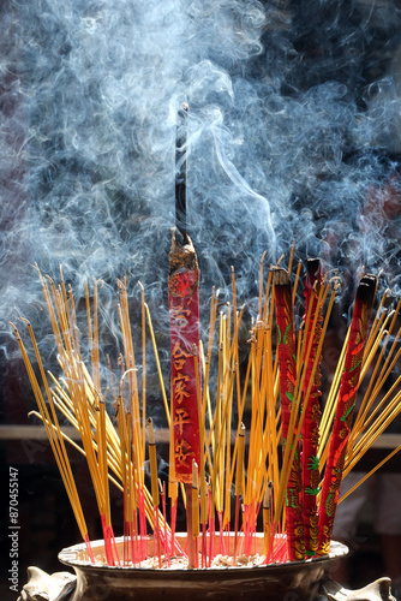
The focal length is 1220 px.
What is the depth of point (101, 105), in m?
1.958
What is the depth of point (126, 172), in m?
1.955
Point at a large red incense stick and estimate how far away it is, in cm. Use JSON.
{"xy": [183, 339], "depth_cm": 157.7}
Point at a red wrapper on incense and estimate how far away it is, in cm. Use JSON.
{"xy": [311, 405], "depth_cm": 154.3}
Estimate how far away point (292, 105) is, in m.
1.922
